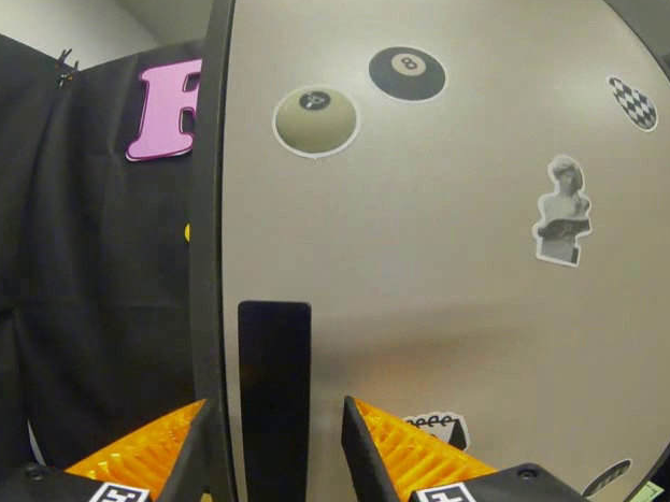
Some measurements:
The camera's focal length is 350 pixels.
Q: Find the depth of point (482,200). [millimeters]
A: 160 millimeters
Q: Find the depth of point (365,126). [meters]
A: 0.169 meters
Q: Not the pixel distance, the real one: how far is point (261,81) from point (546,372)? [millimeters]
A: 243 millimeters
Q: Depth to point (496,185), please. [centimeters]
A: 16.0 centimeters
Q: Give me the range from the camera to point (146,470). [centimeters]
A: 8.1 centimeters
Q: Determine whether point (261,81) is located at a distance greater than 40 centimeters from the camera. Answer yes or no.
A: No
